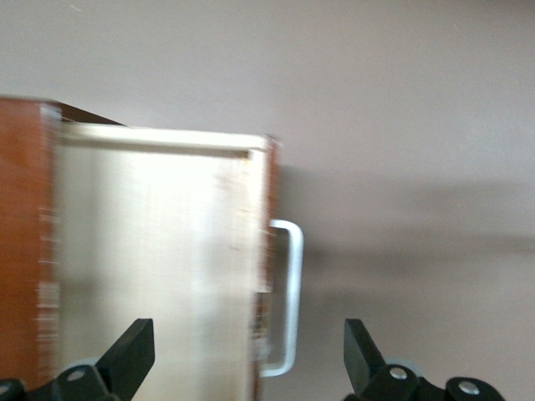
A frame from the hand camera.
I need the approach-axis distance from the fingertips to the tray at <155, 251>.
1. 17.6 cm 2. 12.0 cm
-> 1
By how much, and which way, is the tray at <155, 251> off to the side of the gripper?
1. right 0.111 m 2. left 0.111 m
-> 2
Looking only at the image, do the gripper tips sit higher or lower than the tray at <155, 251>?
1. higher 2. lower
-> 2
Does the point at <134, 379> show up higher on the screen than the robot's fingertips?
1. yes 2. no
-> 2
